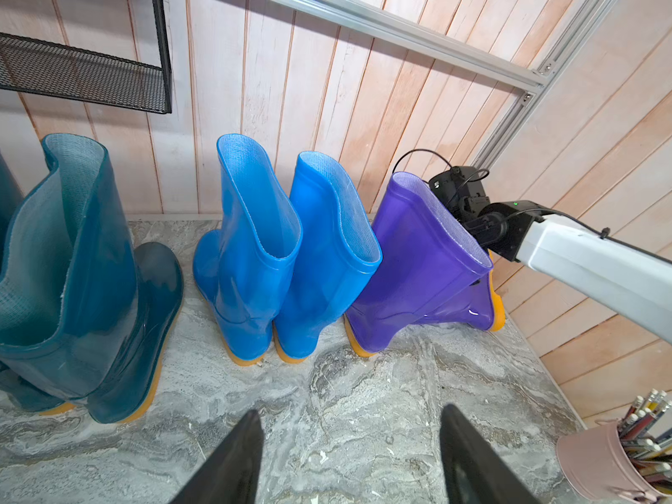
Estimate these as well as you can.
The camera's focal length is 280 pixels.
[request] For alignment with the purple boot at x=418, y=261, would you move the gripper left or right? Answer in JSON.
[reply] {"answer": "right"}
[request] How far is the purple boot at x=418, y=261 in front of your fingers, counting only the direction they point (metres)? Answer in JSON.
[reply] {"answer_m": 0.251}
